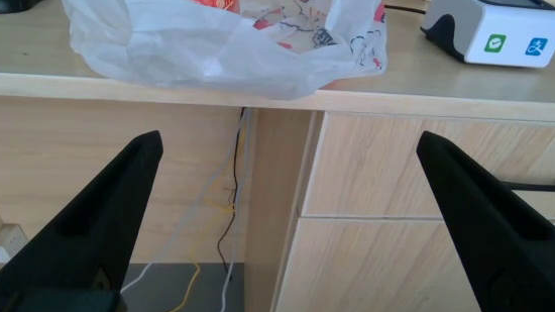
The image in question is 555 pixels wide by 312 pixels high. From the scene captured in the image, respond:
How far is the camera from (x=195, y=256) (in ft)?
3.631

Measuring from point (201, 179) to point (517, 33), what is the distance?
75.0 centimetres

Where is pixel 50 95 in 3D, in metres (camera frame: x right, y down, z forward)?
(-0.174, -0.046, 0.243)

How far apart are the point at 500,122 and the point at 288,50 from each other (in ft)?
0.776

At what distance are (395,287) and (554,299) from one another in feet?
1.454

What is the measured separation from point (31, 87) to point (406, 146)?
1.038 feet

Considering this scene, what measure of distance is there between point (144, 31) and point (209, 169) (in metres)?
0.746

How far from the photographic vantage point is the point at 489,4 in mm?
328

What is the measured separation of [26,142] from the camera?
2.599 feet

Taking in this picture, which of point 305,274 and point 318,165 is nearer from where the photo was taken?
point 318,165

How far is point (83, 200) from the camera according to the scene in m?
0.084

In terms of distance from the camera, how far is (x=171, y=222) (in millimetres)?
1010

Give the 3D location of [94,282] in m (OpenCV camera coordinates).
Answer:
(-0.042, 0.029, 0.073)

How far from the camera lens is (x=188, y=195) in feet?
3.076

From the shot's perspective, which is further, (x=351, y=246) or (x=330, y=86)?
(x=351, y=246)

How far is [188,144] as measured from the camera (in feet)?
2.716

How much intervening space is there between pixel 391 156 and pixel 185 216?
2.634 feet

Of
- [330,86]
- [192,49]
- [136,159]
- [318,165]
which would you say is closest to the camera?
[136,159]

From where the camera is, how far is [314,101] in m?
0.265

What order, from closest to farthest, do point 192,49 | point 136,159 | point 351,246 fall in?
point 136,159 → point 192,49 → point 351,246

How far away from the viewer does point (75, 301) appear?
0.061 metres

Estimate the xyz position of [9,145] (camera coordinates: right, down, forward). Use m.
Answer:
(-0.676, -0.025, 0.793)

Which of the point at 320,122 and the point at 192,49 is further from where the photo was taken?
the point at 320,122
